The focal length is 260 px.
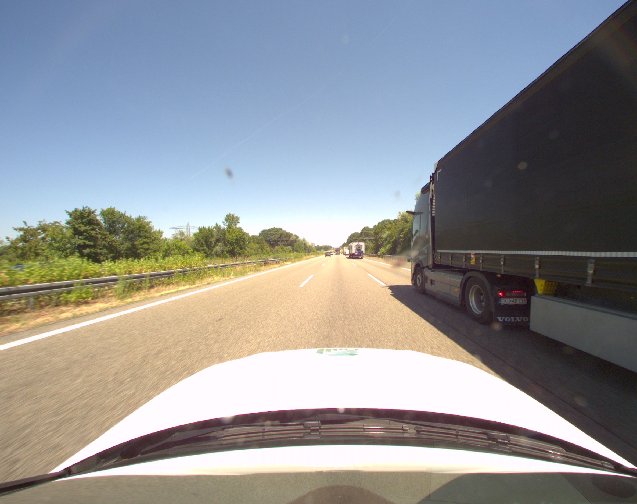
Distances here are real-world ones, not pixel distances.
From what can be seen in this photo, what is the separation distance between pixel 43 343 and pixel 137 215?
47.4 m

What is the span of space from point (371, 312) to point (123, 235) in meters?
44.2

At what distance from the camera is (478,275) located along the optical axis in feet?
19.4

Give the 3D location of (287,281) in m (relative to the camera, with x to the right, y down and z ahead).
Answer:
(-1.59, 1.56, 14.24)

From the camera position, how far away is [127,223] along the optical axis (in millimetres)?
39018

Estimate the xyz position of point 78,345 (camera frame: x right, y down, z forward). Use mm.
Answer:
(-4018, 1565, 4696)

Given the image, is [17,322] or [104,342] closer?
[104,342]

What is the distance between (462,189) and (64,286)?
37.7 ft

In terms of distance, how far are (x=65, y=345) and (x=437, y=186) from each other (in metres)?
9.15

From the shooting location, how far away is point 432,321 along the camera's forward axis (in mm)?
5421

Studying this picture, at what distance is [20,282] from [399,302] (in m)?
10.1

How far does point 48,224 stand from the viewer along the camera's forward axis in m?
33.6

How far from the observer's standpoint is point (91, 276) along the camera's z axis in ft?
30.1

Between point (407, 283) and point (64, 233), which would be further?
point (64, 233)

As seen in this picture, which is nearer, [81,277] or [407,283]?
[81,277]

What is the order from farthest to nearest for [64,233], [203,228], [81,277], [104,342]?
[203,228], [64,233], [81,277], [104,342]

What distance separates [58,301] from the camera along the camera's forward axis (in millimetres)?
9270

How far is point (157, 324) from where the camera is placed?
6.04m

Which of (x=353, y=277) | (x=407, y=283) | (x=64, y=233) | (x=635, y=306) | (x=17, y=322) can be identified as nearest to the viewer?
(x=635, y=306)

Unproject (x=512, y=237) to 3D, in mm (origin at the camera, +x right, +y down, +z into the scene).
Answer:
(3268, -242, 4157)

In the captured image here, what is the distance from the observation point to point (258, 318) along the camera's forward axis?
626cm

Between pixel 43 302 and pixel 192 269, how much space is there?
6.73 m

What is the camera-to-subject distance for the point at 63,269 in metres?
8.26
